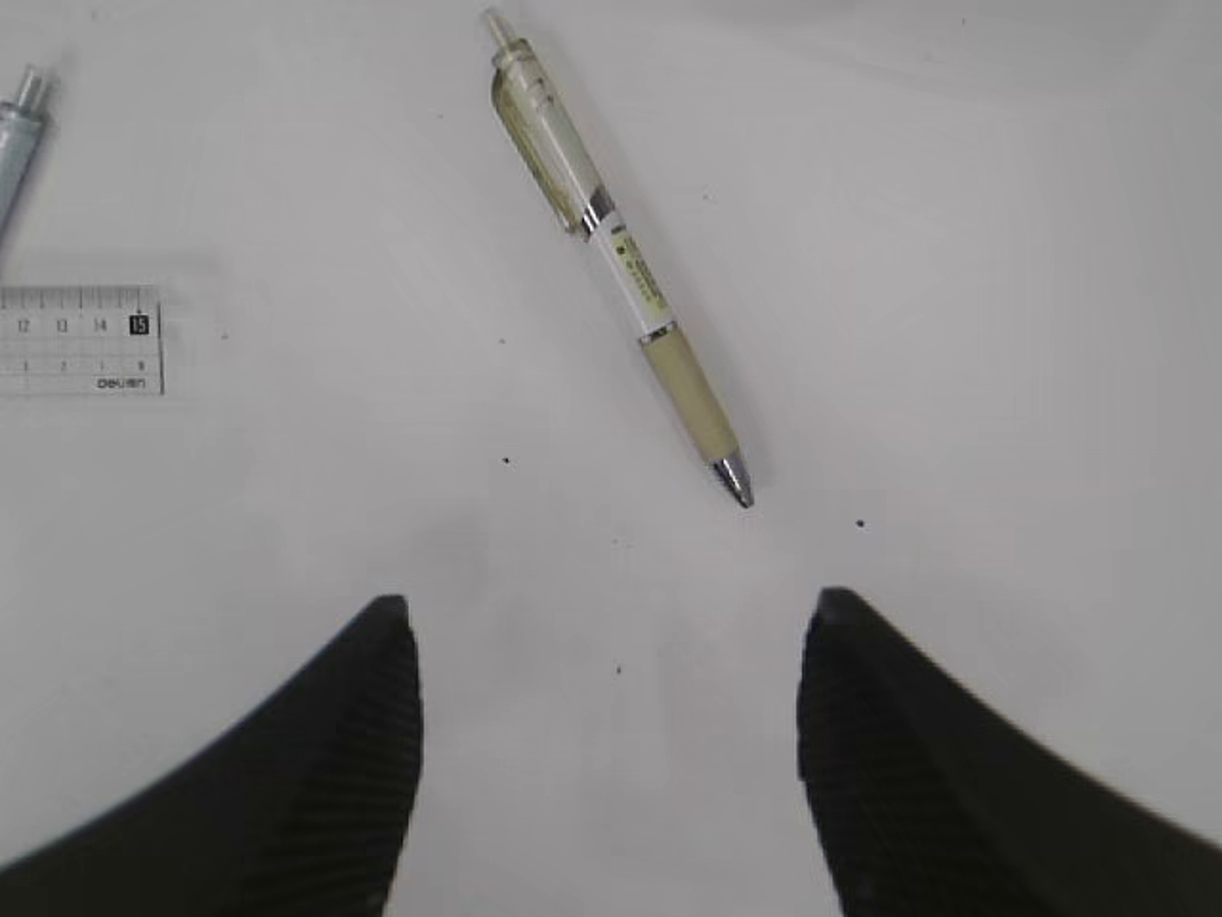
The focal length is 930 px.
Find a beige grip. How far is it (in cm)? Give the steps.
Location: (673, 358)
Opposite edges: (660, 336), (725, 457)
Size in the image = sqrt((725 - 660)**2 + (457 - 336)**2) = 137 px
Actual size ~ 3.7 cm
Distance from the camera = focal length * actual size / size in the image = 930 * 3.7 / 137 = 25.1 cm
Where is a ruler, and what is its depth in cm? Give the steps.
Location: (69, 339)
Opposite edges: (82, 287), (82, 394)
Size in the image = 394 - 287 = 107 px
Actual size ~ 2.9 cm
Distance from the camera = focal length * actual size / size in the image = 930 * 2.9 / 107 = 25.2 cm
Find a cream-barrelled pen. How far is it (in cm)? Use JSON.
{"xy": [531, 113], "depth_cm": 24.4}
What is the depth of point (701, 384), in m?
0.253
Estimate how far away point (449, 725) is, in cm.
27.1
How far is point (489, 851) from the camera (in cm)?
27.4
